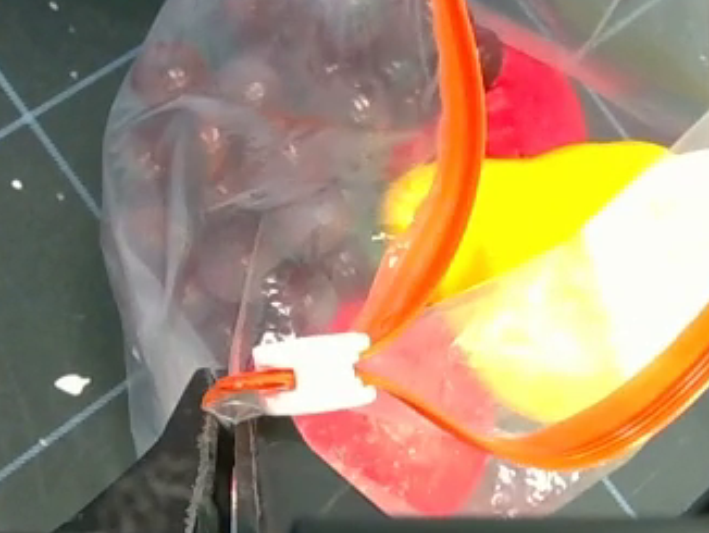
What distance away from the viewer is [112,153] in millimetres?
310

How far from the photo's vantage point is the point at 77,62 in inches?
13.25

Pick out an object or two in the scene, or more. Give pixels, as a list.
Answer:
- zip-top bag (251, 133)

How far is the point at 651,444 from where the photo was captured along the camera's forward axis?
0.37m

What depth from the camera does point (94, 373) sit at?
0.31 metres

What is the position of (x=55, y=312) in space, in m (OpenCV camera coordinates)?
(-0.113, 0.017, 0.313)

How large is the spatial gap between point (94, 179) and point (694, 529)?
0.32 meters

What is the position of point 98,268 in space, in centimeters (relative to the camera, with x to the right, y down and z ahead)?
(-9.9, 0.1, 32.1)

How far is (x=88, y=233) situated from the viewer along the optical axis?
0.32m

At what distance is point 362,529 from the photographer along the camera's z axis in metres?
0.04

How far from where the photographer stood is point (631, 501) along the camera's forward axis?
0.36 m

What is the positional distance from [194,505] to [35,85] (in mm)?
283

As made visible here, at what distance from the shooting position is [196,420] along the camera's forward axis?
0.12 meters

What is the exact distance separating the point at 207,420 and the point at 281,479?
0.03 meters
